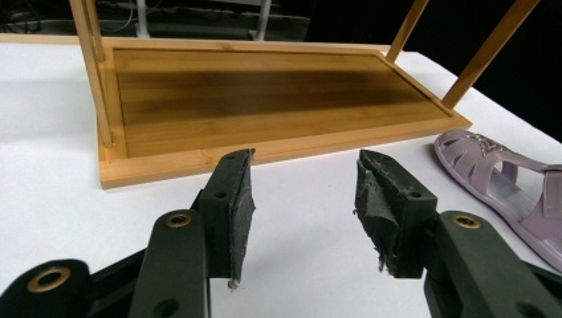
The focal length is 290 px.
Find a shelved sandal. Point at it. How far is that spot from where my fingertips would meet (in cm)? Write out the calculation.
Where the fingertips would meet: at (305, 178), depth ~ 11.4 cm
Shelved sandal: at (471, 155), depth ~ 29.8 cm
Forward = object depth - fingertip depth = 29.8 - 11.4 = 18.4 cm
Right of the fingertips ~ 18.8 cm
Down from the fingertips ~ -1.1 cm
Total distance = sqrt(forward**2 + right**2 + down**2) = sqrt(18.4**2 + 18.8**2 + (-1.1)**2) = 26.3 cm
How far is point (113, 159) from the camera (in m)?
0.22
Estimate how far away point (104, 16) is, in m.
1.67
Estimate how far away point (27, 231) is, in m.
0.18
